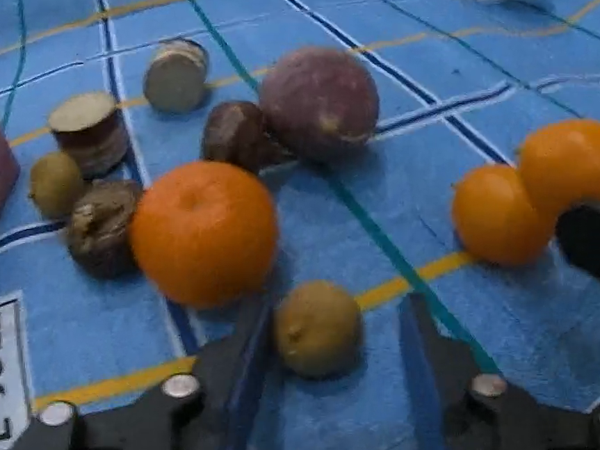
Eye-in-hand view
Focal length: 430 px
In a depth map from this camera where larger values mean farther, would the purple round fruit seen at (318, 97) have a smaller value than the small yellow-green fruit seen at (318, 320)?
A) yes
B) no
B) no
If the photo were flipped upside down, which of the purple round fruit seen at (318, 97) or the small yellow-green fruit seen at (318, 320) would end up nearer the bottom edge?
A) the purple round fruit
B) the small yellow-green fruit
A) the purple round fruit
